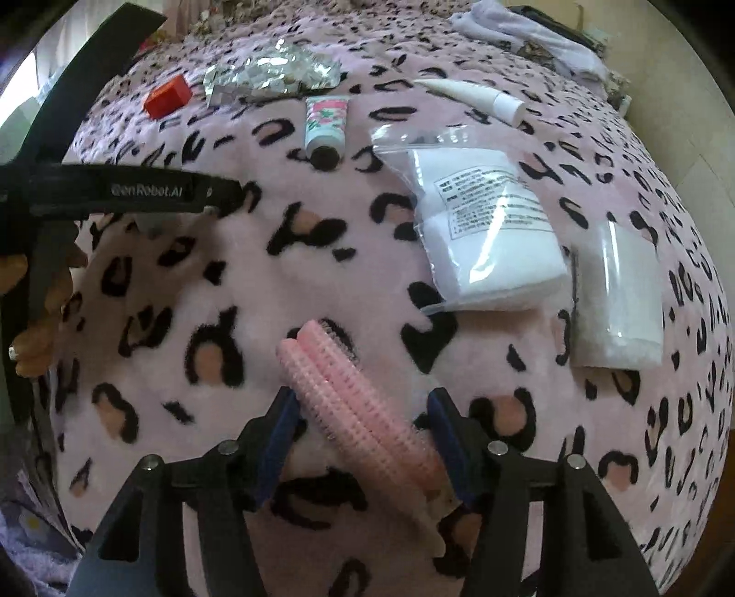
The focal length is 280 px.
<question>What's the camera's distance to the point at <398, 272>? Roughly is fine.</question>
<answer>132 mm</answer>
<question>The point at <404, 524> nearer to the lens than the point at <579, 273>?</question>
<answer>yep</answer>
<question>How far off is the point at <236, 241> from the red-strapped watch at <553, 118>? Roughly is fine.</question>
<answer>no red-strapped watch visible</answer>
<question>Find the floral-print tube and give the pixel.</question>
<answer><326, 122></answer>
